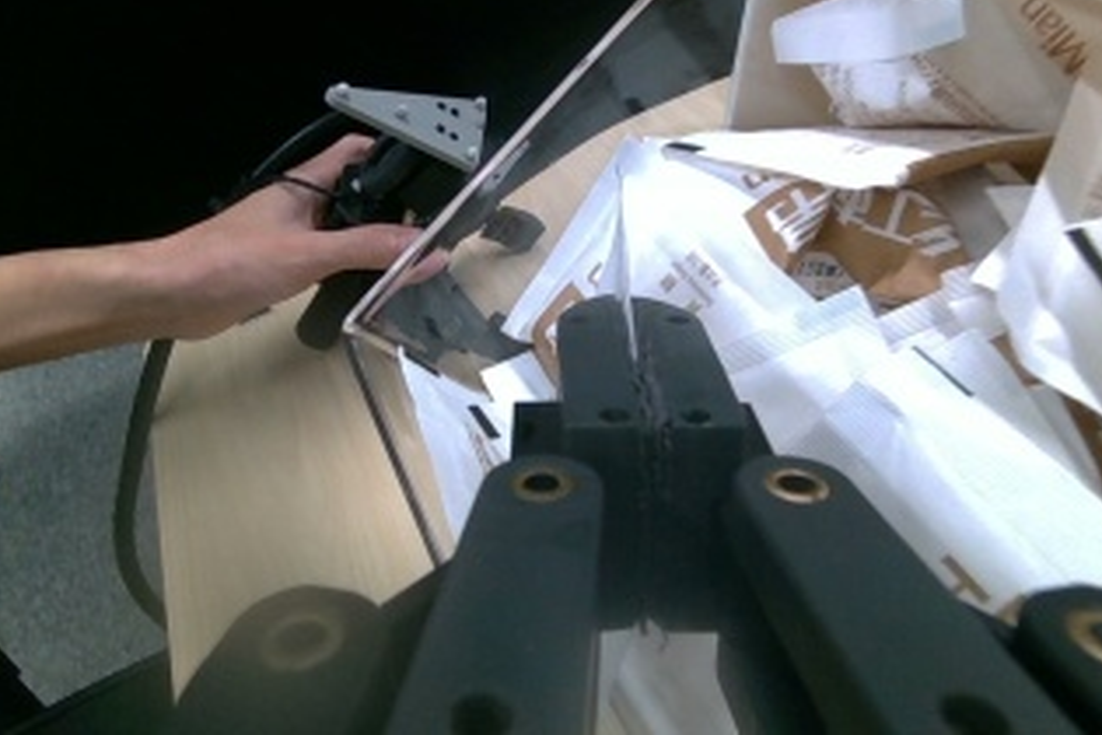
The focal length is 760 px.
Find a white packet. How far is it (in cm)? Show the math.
Position in the image: (925, 57)
Endpoints: (774, 45), (1043, 55)
Apparent size = √((1043 - 774)² + (55 - 45)²) = 269 px
Actual size ≈ 4.8 cm
Distance from the camera = focal length · actual size / apparent size = 760 · 4.8 / 269 = 13.6 cm
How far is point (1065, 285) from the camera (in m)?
0.097
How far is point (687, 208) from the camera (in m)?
0.142
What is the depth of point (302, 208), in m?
0.363
